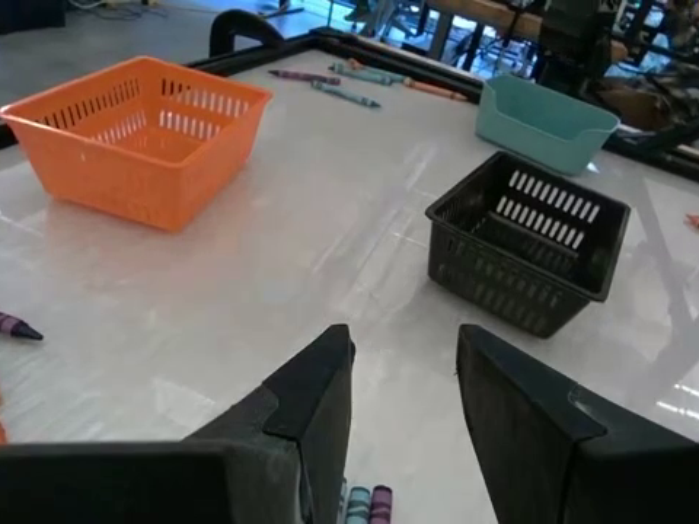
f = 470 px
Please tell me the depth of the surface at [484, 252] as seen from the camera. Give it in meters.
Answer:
~0.274 meters
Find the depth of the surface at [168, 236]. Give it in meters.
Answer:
~0.305 meters
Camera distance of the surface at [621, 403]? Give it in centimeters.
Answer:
~26.5 centimeters
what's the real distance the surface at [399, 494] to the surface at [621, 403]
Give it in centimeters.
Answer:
~15.2 centimeters
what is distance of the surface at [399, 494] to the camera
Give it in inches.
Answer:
~7.7 inches
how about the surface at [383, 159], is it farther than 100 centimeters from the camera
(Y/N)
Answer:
N
